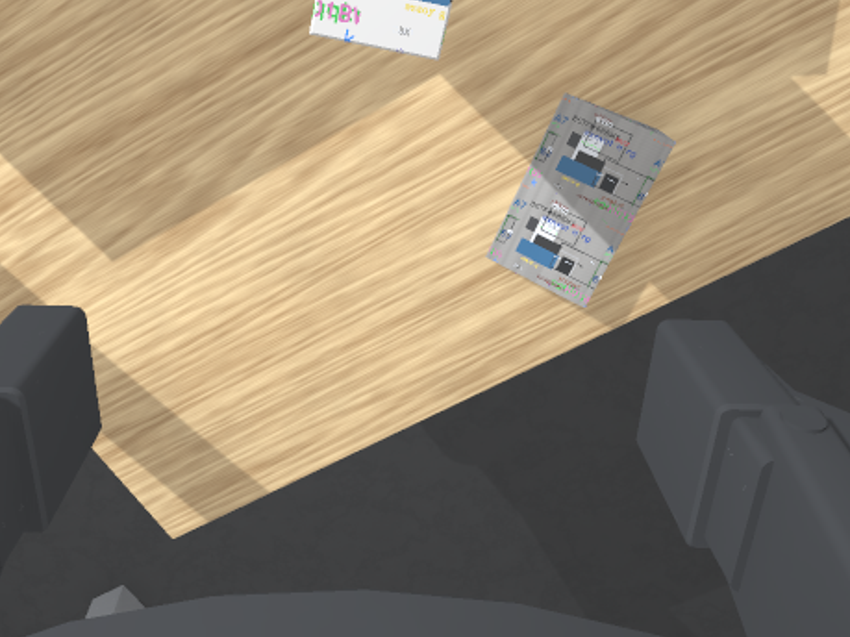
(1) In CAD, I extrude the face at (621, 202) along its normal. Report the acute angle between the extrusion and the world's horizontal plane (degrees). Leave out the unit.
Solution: 66
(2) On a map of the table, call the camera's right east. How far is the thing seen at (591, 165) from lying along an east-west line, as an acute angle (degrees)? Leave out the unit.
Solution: 67
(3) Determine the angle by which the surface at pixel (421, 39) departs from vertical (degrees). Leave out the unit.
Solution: 90
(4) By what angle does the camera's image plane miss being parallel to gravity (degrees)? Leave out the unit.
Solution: 61
